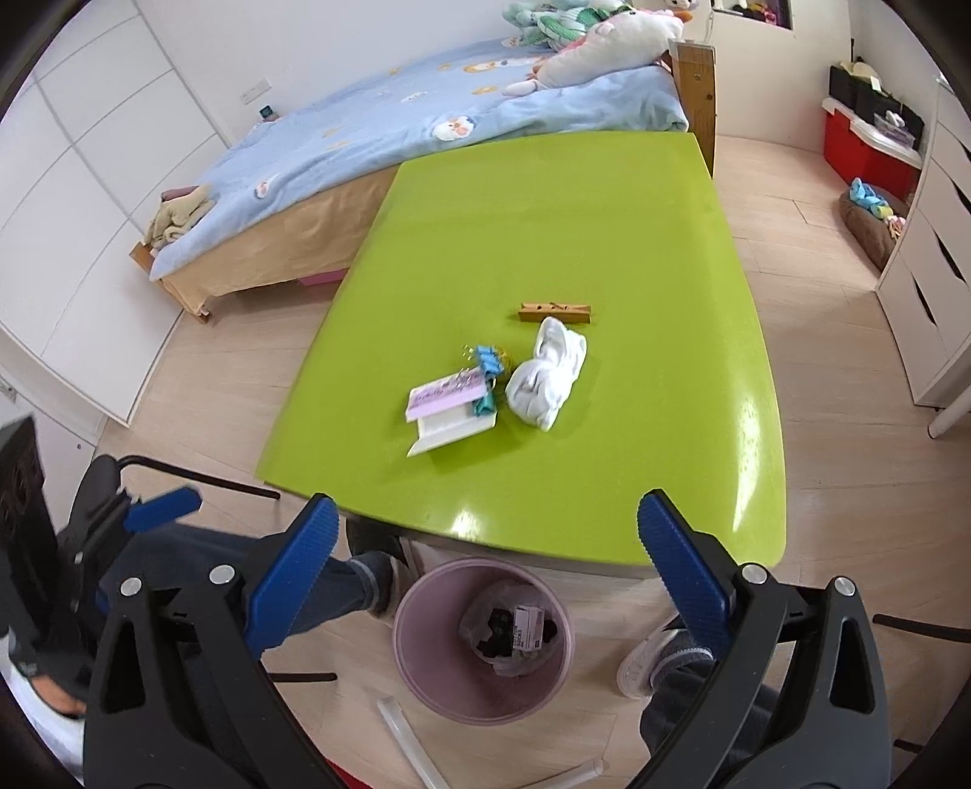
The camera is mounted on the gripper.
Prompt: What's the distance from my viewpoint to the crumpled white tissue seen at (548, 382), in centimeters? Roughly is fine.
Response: I'd estimate 24 centimeters.

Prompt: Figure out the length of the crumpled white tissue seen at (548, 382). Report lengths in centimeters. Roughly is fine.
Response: About 7 centimeters.

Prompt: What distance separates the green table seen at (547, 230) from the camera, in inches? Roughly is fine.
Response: Maybe 14 inches.

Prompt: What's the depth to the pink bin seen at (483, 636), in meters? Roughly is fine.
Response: 0.49 meters, roughly.

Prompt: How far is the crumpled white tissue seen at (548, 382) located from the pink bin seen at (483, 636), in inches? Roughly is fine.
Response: I'd say 18 inches.

